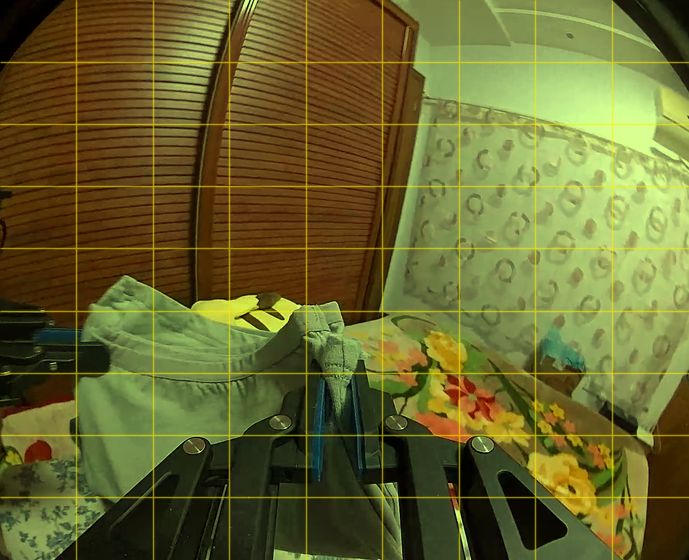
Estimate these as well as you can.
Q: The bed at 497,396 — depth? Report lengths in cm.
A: 70.2
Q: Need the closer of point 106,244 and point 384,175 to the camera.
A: point 106,244
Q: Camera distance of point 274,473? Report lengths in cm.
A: 6.0
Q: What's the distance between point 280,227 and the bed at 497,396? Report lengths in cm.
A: 89.5
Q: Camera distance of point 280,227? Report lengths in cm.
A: 96.3
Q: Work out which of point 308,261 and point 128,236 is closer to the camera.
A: point 128,236
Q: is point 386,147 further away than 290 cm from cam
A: Nope
